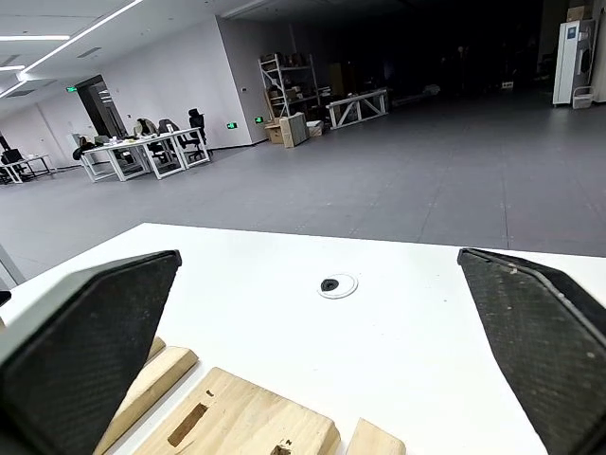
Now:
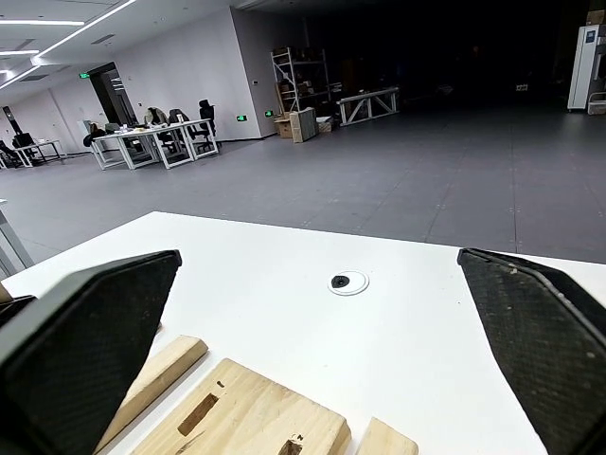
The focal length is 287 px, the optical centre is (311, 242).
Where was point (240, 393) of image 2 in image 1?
[229, 401]
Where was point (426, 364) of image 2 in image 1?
[413, 363]
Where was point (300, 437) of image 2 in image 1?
[289, 442]
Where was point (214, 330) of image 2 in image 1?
[204, 339]
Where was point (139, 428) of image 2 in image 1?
[130, 442]
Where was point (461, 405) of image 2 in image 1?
[447, 402]
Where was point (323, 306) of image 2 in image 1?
[312, 310]
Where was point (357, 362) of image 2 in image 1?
[346, 364]
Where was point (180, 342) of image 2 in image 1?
[170, 353]
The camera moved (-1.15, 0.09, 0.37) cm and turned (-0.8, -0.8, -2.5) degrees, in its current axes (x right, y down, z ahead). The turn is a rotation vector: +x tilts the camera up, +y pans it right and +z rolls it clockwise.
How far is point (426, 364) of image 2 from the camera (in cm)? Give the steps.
Same point in image 1: (413, 363)
Lens distortion: small
Corrected for the turn = (413, 363) rotated by (0.8, 0.8, 2.5) degrees = (412, 363)
Parallax in x = 412 − 426 = -14 px
Pixels from centre = 412 − 311 = 101 px
Depth = (focal length × move right − pixels from centre × move ahead) ÷ parallax = (287 × (-1.15) − 101 × 0.37) ÷ (-14) = (-330.05 − 37.37) ÷ (-14) = -367.42 ÷ (-14) = 26.2 cm
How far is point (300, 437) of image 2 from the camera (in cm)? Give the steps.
Same point in image 1: (289, 442)
Lens distortion: small
Corrected for the turn = (289, 442) rotated by (0.8, 0.8, 2.5) degrees = (285, 435)
Parallax in x = 285 − 300 = -15 px
Pixels from centre = 285 − 311 = -26 px
Depth = (focal length × move right − pixels from centre × move ahead) ÷ parallax = (287 × (-1.15) − (-26) × 0.37) ÷ (-15) = (-330.05 − (-9.62)) ÷ (-15) = -320.43 ÷ (-15) = 21.4 cm
